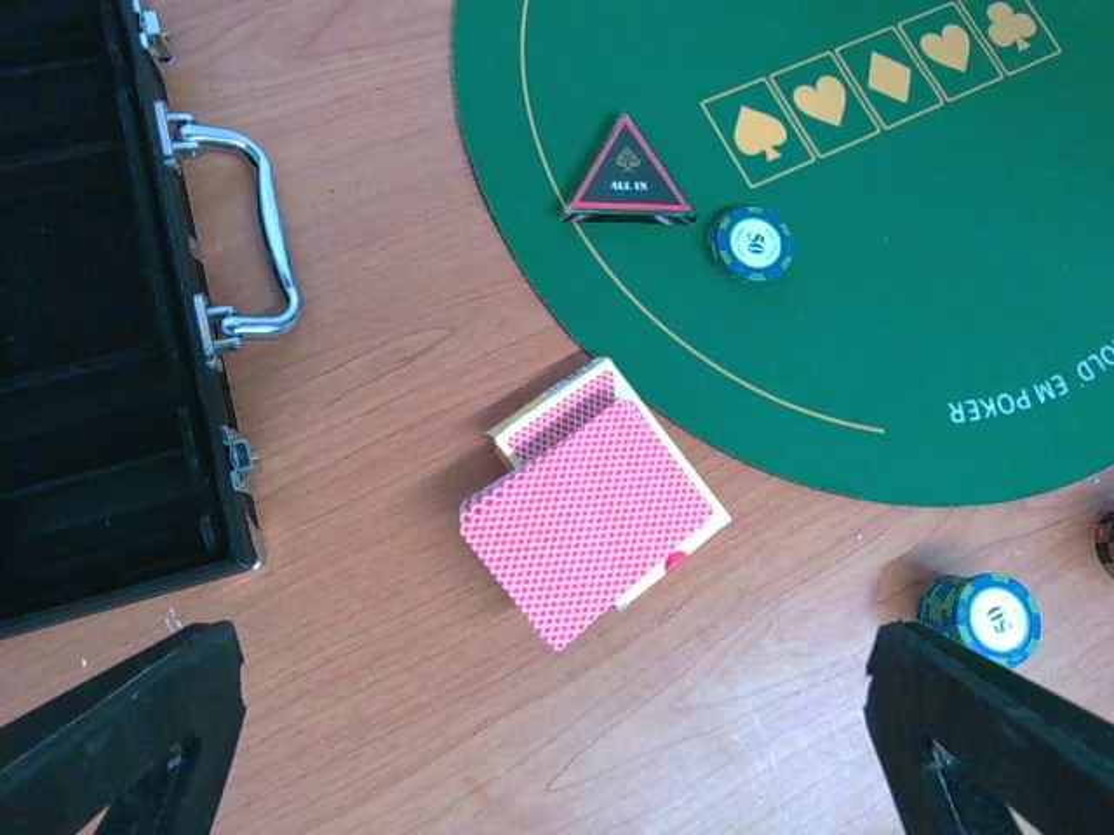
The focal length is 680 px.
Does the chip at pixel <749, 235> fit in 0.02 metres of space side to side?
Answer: no
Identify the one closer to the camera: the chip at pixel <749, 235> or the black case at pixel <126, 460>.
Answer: The nearer one is the black case.
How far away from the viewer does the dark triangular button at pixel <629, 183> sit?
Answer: Estimated at 33.7 centimetres.
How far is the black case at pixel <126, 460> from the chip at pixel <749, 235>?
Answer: Just about 30.1 centimetres.
